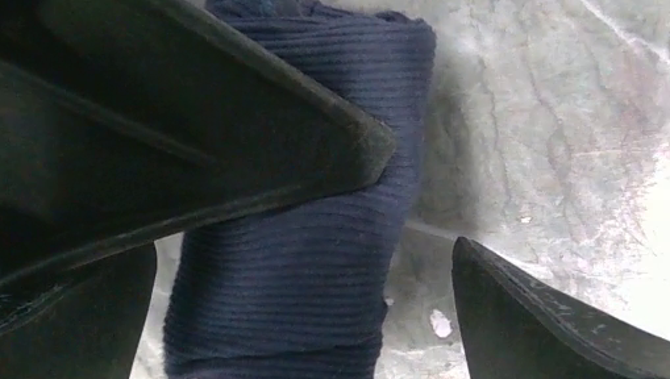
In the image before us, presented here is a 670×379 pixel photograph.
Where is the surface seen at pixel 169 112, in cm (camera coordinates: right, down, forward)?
(-3.0, -1.4, 10.1)

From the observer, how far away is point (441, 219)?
157 mm

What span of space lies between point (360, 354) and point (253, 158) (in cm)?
5.1

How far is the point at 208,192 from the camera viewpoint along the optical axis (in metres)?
0.11

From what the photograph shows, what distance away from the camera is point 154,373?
0.598ft

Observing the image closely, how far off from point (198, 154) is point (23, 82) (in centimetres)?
3.1

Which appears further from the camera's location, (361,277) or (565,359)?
(361,277)

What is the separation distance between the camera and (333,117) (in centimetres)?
11.2

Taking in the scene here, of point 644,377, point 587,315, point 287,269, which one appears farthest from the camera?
point 287,269

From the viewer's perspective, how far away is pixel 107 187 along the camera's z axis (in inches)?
4.10

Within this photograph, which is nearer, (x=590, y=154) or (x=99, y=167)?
(x=99, y=167)

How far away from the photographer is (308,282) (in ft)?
0.40

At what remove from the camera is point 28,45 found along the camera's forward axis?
0.292 feet

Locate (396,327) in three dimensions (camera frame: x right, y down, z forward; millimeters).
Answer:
(18, 40, 165)

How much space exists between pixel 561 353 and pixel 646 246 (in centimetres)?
8.3

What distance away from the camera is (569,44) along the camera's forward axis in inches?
5.66

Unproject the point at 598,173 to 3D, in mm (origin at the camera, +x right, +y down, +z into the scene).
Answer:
(68, -4, 148)

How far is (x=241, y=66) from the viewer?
0.334 feet

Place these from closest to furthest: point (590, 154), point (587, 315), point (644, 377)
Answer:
point (644, 377), point (587, 315), point (590, 154)

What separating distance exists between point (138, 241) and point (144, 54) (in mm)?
36

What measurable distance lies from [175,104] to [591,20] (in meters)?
0.10

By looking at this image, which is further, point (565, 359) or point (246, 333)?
point (246, 333)

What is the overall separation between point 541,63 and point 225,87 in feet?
0.28
